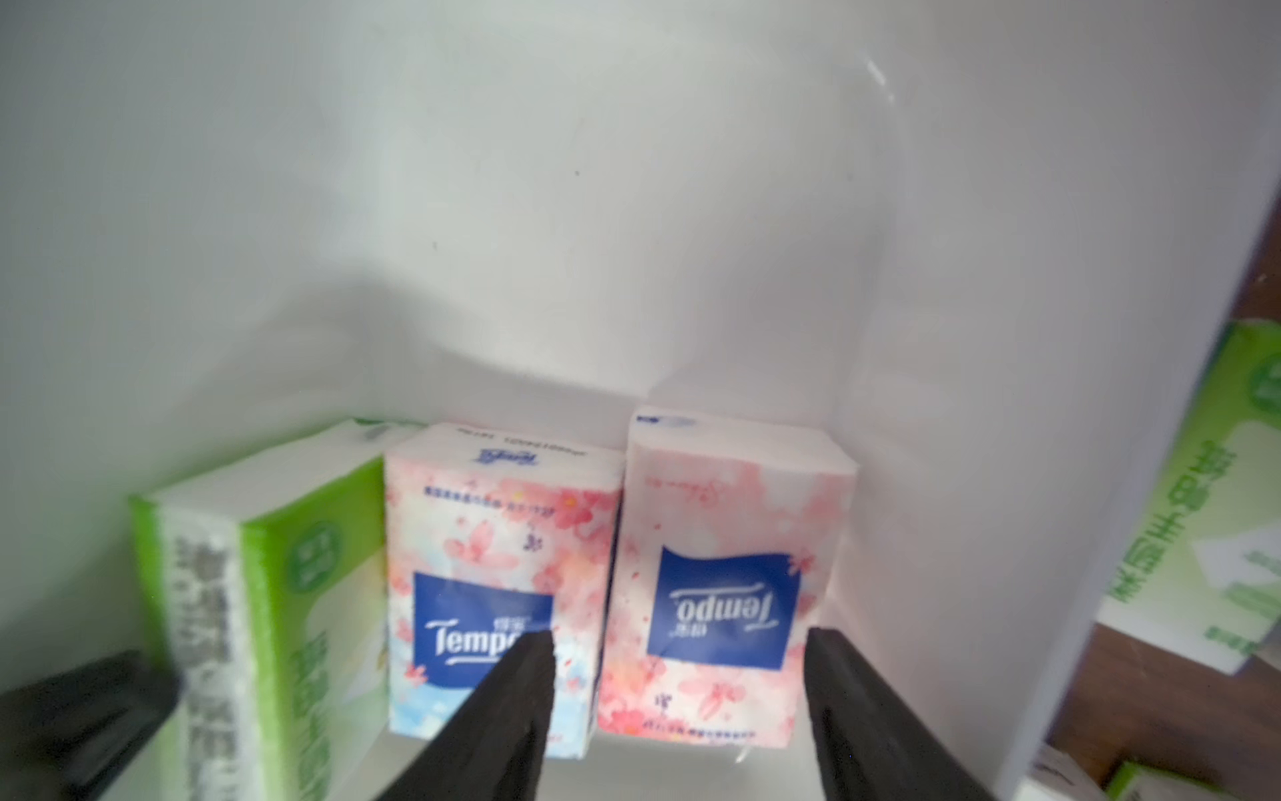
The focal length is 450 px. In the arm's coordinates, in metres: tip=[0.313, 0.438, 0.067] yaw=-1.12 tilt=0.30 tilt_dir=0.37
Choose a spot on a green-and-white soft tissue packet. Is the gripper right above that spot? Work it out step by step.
Green-and-white soft tissue packet: at (260, 541)
Where the gripper would land: (672, 620)
Gap right in the image ~ -0.073 m
Gap up in the image ~ 0.031 m
Image right, in the arm's axes = (cos(yaw), sin(yaw)) = (cos(-1.12), sin(-1.12)) = (0.436, -0.900)
Image up, in the arm's axes = (-sin(yaw), cos(yaw)) = (0.900, 0.436)
Move = gap right * image right + gap up * image up = -0.073 * (0.436, -0.900) + 0.031 * (0.900, 0.436) = (-0.004, 0.079) m
New position = tip + move = (0.313, 0.438) + (-0.004, 0.079) = (0.309, 0.517) m
Length of the move = sqrt((-0.004)**2 + 0.079**2) = 0.079 m
Lined up (within 0.02 m)? 0.079 >= 0.02, so no
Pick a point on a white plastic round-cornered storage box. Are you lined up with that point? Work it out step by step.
White plastic round-cornered storage box: at (901, 223)
Where the gripper would land: (672, 620)
Gap right in the image ~ 0.060 m
Gap up in the image ~ 0.090 m
Image right, in the arm's axes = (cos(yaw), sin(yaw)) = (cos(-1.12), sin(-1.12)) = (0.436, -0.900)
Image up, in the arm's axes = (-sin(yaw), cos(yaw)) = (0.900, 0.436)
Move = gap right * image right + gap up * image up = 0.060 * (0.436, -0.900) + 0.090 * (0.900, 0.436) = (0.107, -0.015) m
New position = tip + move = (0.313, 0.438) + (0.107, -0.015) = (0.420, 0.423) m
Length of the move = sqrt(0.107**2 + (-0.015)**2) = 0.108 m
Lined up (within 0.02 m)? 0.108 >= 0.02, so no
